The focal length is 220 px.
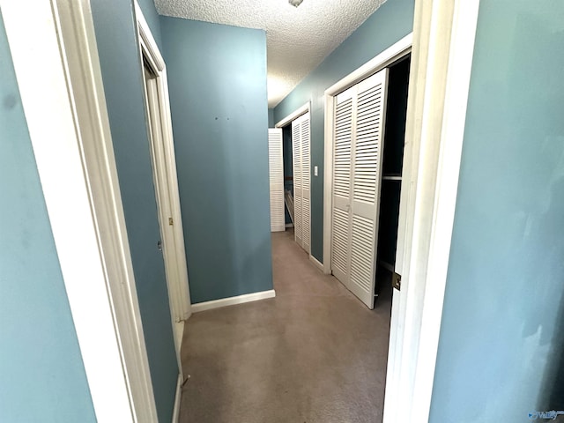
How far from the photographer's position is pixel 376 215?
1980 millimetres

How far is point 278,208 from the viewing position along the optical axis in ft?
15.7

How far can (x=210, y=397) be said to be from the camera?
4.35 ft

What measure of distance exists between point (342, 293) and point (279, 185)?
8.89 feet

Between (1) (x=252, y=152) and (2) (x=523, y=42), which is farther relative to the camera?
(1) (x=252, y=152)

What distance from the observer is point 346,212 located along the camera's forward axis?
2.42 m

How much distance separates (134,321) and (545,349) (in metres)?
1.47

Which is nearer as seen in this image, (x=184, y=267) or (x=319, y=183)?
(x=184, y=267)

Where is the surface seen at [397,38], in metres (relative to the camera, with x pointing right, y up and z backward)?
(0.80, 1.20, -1.56)

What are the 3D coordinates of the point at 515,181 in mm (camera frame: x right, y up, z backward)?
(727, 92, -699)

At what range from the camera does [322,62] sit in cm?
254

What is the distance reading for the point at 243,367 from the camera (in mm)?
1538

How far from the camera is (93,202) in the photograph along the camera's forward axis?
461 millimetres

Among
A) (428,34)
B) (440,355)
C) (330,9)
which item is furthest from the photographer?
(330,9)

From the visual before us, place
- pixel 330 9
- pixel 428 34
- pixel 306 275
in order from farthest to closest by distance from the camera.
1. pixel 306 275
2. pixel 330 9
3. pixel 428 34

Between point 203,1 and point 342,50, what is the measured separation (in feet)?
4.28

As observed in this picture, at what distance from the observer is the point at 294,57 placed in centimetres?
247

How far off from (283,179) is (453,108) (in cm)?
416

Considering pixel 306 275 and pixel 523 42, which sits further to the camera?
pixel 306 275

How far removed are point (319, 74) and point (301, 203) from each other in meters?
1.80

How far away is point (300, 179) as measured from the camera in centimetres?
359

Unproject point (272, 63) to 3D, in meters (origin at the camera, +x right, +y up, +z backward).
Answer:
(-0.11, 1.71, -2.59)

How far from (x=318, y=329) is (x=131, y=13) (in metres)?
2.28
